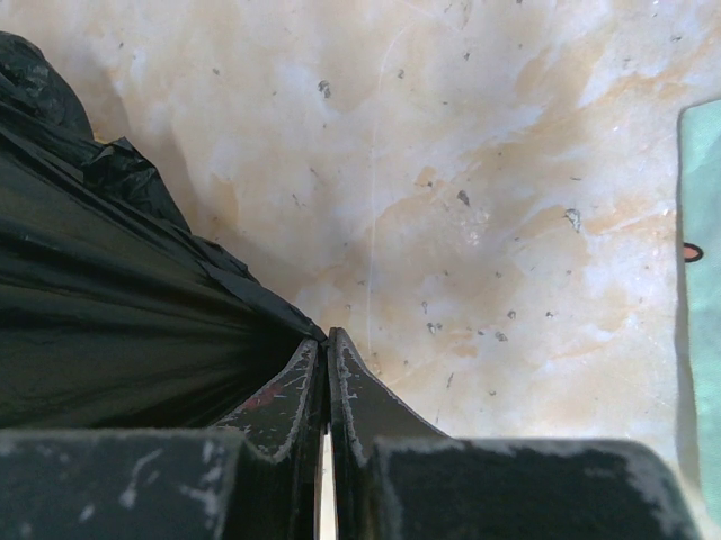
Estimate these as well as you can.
Input: Quick one: depth of pixel (x=489, y=230)? Reply in plain English.
Output: In camera coordinates, pixel (x=489, y=230) has a depth of 14.3 cm.
Input: How far is the taut bag at (x=34, y=293) from me, looking through this camera? Reply in plain English.
Output: The camera is separated from the taut bag at (x=34, y=293) by 15.0 cm.
Input: What's the camera's distance to pixel (x=638, y=207)? Reply in plain English.
Output: Looking through the camera, pixel (x=638, y=207) is about 12.6 cm away.
Input: Compute the depth of pixel (x=179, y=273) in camera coordinates. Reply in plain English.
Output: The distance from the camera to pixel (x=179, y=273) is 16.4 cm.
Input: what depth is pixel (x=490, y=359) at
Reply in plain English.
Output: The camera sees pixel (x=490, y=359) at a depth of 14.9 cm.
